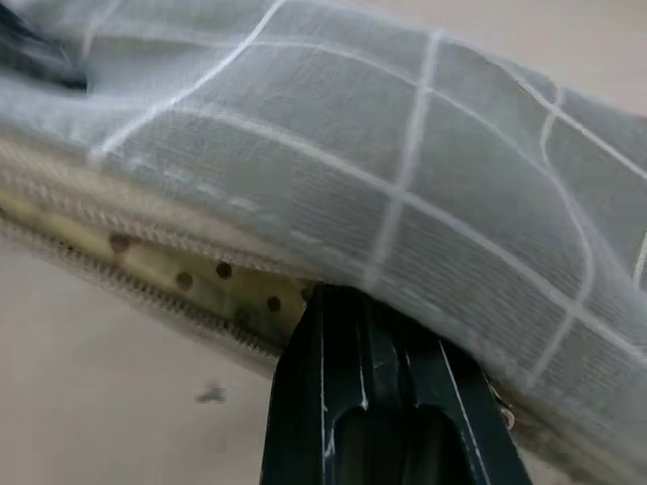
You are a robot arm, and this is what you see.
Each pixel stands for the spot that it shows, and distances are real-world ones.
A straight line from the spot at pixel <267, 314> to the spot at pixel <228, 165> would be 3 centimetres long.
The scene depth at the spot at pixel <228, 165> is 7 centimetres.
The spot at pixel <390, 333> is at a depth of 6 centimetres.
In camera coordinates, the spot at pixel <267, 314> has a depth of 8 centimetres.
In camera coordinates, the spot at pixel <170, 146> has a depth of 7 centimetres.
